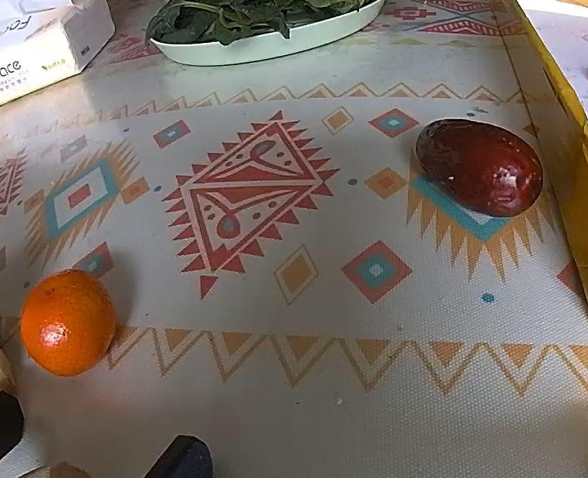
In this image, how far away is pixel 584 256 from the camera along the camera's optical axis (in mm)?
123

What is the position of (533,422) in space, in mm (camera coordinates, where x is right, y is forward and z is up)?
(60, 102, -47)

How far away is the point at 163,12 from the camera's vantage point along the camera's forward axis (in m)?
0.292

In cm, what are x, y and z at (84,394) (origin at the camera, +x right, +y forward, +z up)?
(-7.1, 13.7, -4.6)

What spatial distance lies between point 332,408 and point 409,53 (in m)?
0.219

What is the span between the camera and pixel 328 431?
11.4cm

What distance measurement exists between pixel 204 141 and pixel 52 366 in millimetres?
130

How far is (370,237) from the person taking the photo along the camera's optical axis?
0.520 feet

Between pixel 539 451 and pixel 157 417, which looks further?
pixel 157 417

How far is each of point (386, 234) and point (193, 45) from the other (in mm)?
188

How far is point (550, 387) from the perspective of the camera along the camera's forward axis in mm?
108

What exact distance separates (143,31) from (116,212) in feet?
0.892

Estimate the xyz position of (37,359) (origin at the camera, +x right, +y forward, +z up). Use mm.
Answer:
(-84, 130, -34)

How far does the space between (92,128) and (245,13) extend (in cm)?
11.2

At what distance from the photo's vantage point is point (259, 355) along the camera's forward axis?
0.134 meters

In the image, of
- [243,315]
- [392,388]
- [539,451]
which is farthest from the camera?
[243,315]

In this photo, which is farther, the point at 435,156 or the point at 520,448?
the point at 435,156

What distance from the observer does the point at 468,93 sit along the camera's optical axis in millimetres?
219

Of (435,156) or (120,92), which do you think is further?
(120,92)

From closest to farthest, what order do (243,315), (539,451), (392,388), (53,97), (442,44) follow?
(539,451) → (392,388) → (243,315) → (442,44) → (53,97)

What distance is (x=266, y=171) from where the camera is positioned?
196 millimetres

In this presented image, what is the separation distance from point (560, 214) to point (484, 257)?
0.128 feet

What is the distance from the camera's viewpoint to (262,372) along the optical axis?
0.130 m
